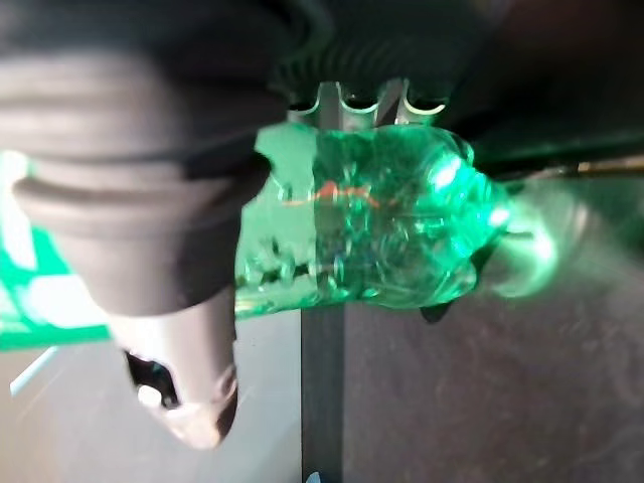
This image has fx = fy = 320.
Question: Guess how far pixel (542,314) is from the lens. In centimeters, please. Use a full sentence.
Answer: Pixel (542,314) appears at a camera distance of 13 centimeters.

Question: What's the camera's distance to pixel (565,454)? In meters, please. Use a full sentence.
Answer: From the lens, pixel (565,454) is about 0.13 meters away.

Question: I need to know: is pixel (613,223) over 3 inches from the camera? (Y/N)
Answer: Y

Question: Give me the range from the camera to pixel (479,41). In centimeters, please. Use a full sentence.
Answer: The camera sees pixel (479,41) at a depth of 8 centimeters.

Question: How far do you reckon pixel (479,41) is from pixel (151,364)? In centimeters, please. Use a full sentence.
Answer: Measured point to point, pixel (479,41) and pixel (151,364) are 11 centimeters apart.

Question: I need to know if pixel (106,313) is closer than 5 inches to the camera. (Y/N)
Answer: Y

